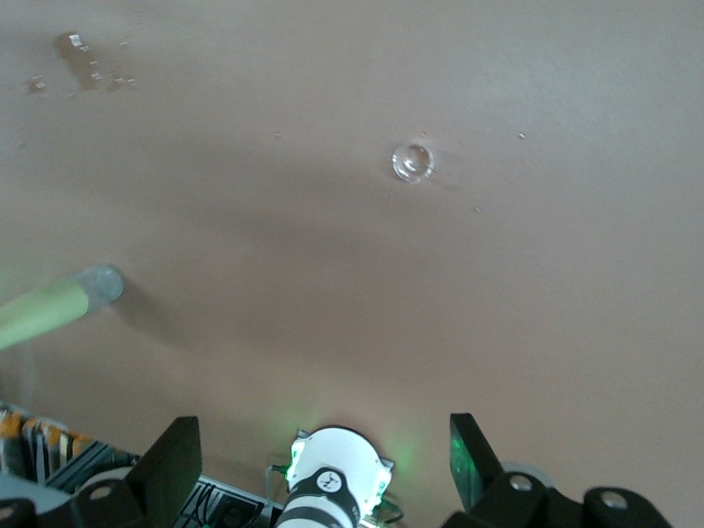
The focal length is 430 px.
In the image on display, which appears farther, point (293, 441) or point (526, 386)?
point (293, 441)

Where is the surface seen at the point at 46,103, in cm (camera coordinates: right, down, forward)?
(-51.7, -27.2, 70.8)

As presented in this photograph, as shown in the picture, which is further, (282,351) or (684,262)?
(282,351)

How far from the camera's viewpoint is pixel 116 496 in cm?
10.1

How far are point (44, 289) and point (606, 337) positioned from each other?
864 mm

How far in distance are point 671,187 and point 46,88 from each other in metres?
0.95

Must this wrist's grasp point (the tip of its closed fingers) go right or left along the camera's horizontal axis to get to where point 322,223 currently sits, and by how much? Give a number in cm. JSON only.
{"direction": "left", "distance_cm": 3.8}

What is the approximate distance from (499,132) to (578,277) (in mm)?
232

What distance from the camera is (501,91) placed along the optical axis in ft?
1.80

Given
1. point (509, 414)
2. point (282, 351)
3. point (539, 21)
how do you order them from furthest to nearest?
point (282, 351) > point (509, 414) > point (539, 21)

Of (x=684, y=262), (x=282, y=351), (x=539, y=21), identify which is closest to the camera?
(x=539, y=21)

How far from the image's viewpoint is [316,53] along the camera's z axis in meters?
0.58

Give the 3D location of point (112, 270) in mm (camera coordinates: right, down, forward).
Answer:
(-444, 8, 777)

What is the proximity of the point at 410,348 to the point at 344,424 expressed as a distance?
0.20m

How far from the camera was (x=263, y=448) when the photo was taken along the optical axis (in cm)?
83.4

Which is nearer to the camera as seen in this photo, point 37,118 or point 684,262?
point 684,262

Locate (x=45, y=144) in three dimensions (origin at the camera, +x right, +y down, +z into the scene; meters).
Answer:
(-0.538, -0.211, 0.734)

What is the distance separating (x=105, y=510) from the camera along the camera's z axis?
96mm

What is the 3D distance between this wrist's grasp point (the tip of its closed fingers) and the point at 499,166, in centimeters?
50.2

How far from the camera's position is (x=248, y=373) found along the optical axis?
30.92 inches

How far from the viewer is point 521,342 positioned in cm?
64.7

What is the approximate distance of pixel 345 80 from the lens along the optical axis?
58.8cm

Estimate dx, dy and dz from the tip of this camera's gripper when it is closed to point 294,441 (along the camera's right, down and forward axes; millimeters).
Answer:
(-104, 275, 644)

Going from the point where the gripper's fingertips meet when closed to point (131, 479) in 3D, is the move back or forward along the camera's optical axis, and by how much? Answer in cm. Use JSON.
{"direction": "back", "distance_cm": 5.0}

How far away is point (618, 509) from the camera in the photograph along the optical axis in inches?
3.61

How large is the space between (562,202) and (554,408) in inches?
12.84

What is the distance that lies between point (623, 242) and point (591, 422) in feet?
0.96
